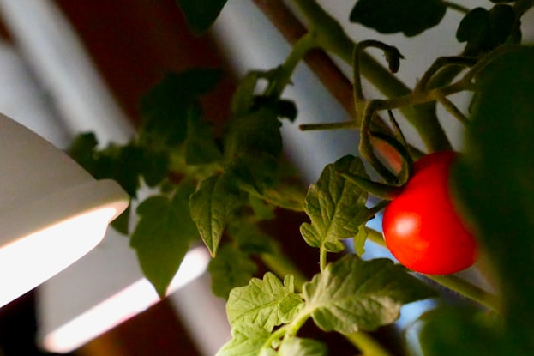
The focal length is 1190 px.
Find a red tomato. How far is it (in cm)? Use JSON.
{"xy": [429, 221], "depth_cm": 29.7}
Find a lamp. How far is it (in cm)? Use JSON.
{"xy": [103, 266], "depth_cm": 53.2}
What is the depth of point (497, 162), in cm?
19.2
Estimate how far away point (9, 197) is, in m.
0.29
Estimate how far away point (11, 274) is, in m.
0.32
